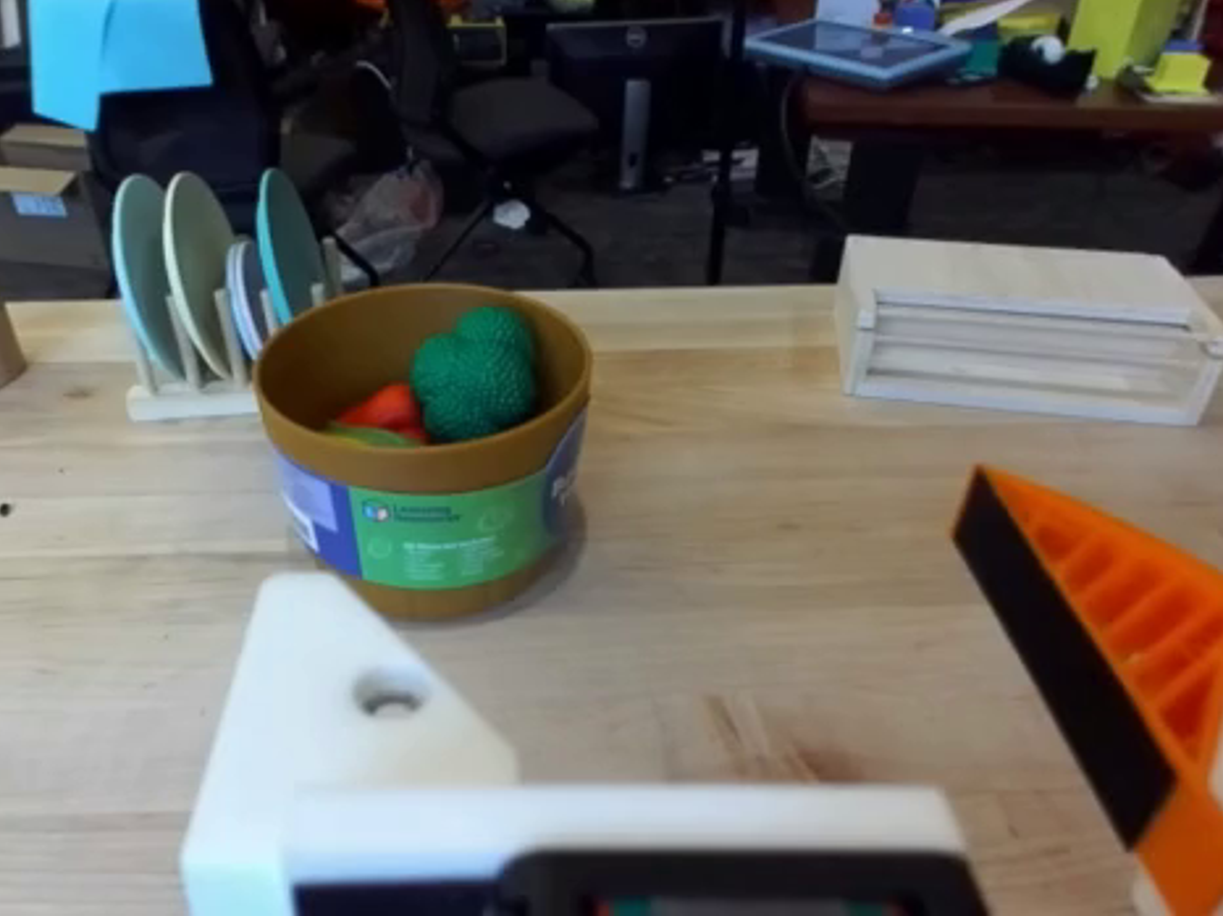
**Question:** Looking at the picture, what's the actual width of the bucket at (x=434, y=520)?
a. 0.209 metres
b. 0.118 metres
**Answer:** b.

